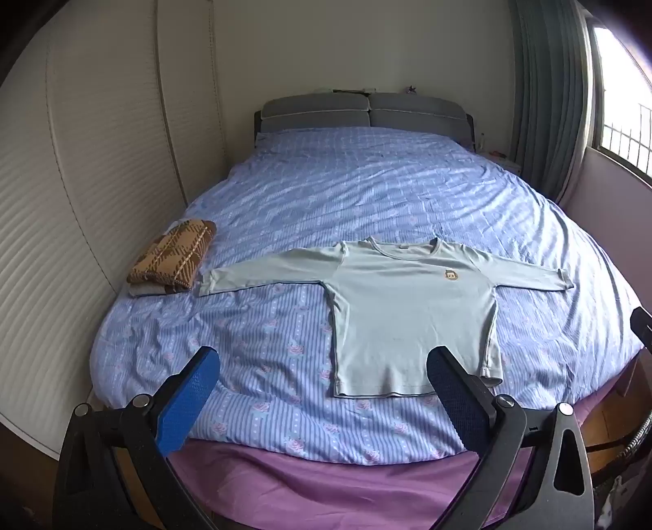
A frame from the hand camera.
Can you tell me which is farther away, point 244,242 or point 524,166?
point 524,166

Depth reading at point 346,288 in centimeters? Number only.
47.8

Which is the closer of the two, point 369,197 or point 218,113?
point 369,197

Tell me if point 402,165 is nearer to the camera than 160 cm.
yes

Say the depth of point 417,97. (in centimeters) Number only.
158.5

